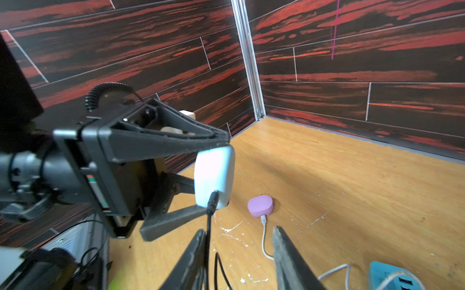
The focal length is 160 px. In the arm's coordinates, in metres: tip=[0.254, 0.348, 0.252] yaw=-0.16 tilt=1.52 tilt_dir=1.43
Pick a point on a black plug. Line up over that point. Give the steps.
Black plug: pixel (213, 202)
Where the gripper would land: below the image
Error right in the image ≈ -0.016 m
Error up in the image ≈ 0.024 m
Image right, in the arm's axes = (cos(yaw), sin(yaw)) = (cos(-0.16), sin(-0.16)) = (0.987, -0.159)
Image up, in the arm's axes = (-sin(yaw), cos(yaw)) = (0.159, 0.987)
Move = error right × image right + error up × image up = -0.016 × (0.987, -0.159) + 0.024 × (0.159, 0.987) = (-0.012, 0.026) m
Goal = tip + move = (0.254, 0.348) + (-0.012, 0.026) = (0.242, 0.374) m
Length of the move = √((-0.012)² + 0.026²) = 0.029 m
Lined up before moving (within 0.02 m)? 0.029 ≥ 0.02, so no
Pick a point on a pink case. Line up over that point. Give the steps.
Pink case: pixel (260, 205)
Where the gripper would land: below the image
Error right in the image ≈ -0.002 m
Error up in the image ≈ 0.203 m
Image right, in the arm's axes = (cos(yaw), sin(yaw)) = (cos(-0.16), sin(-0.16)) = (0.987, -0.159)
Image up, in the arm's axes = (-sin(yaw), cos(yaw)) = (0.159, 0.987)
Move = error right × image right + error up × image up = -0.002 × (0.987, -0.159) + 0.203 × (0.159, 0.987) = (0.030, 0.201) m
Goal = tip + move = (0.254, 0.348) + (0.030, 0.201) = (0.284, 0.549) m
Length of the move = √(0.030² + 0.201²) = 0.203 m
Lined up before moving (within 0.02 m)? 0.203 ≥ 0.02, so no
